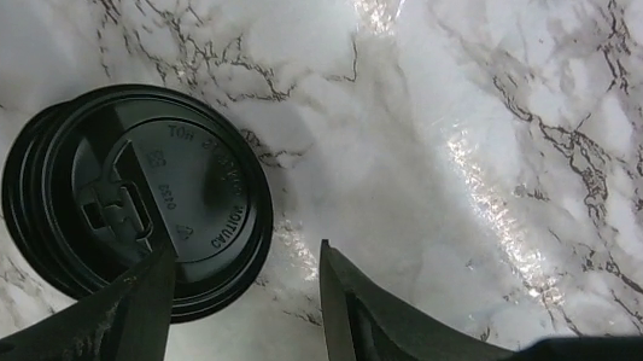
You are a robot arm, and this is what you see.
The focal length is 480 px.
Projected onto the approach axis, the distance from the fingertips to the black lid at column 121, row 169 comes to 0.04 m.
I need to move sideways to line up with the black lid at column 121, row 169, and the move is 0.05 m left.
